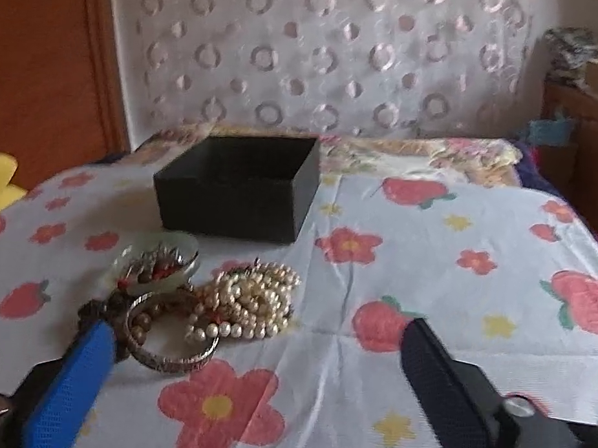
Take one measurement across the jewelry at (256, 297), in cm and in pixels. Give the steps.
True size ~ 6.2 cm
Endpoints: (196, 303), (291, 295)
Size in pixels = sqrt((291 - 196)**2 + (303 - 295)**2) = 95 px
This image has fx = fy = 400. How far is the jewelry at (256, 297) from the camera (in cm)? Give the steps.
Depth = focal length * true size / size in pixels = 400 * 6.2 / 95 = 26.1 cm
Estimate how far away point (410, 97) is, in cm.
197.5
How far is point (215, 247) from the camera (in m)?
0.340
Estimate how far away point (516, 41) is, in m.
1.635
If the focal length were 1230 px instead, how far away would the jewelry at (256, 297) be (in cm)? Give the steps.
Depth = focal length * true size / size in pixels = 1230 * 6.2 / 95 = 80.3 cm
